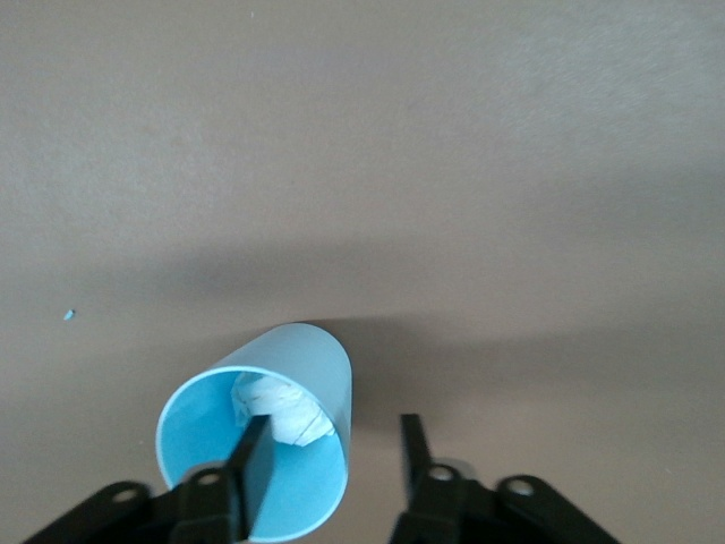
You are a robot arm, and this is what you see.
**What distance is the blue cup at (197, 431) from the robot's fingertips? Measure in mm. Digits only.**
63

